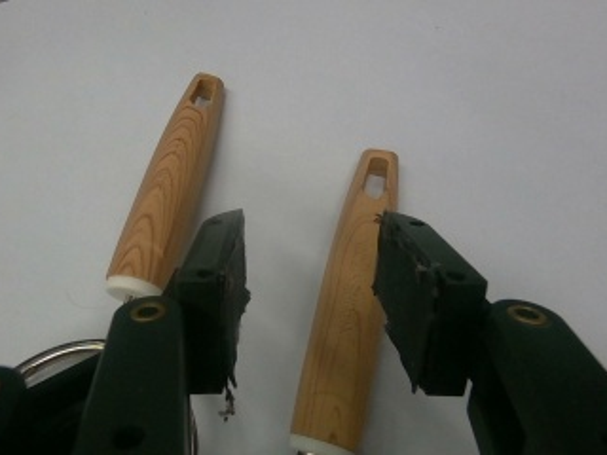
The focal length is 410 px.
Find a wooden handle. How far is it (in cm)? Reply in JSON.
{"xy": [154, 232], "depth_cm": 15.1}
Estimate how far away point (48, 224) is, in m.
0.19
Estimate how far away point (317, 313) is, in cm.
14.4
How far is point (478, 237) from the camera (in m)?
0.17
